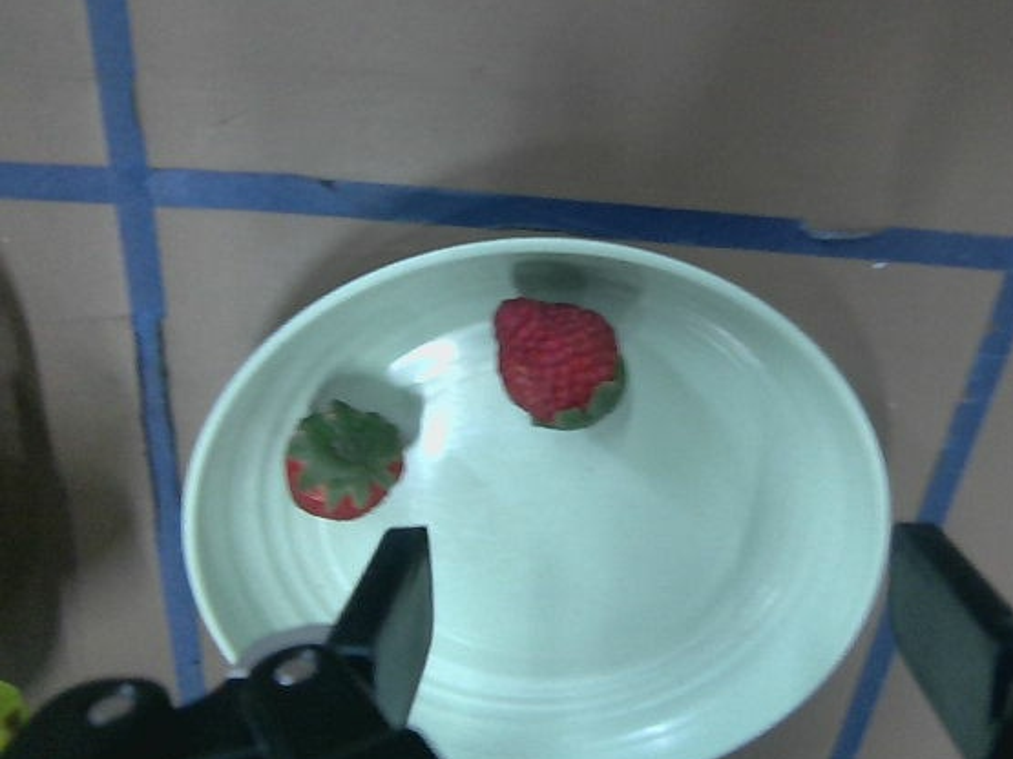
> Is a left pan the correct fix for the pale mint plate at (659, 573) being off-centre?
No
> To move the pale mint plate at (659, 573) away from the middle of the image, do I slide it left or right?
Right
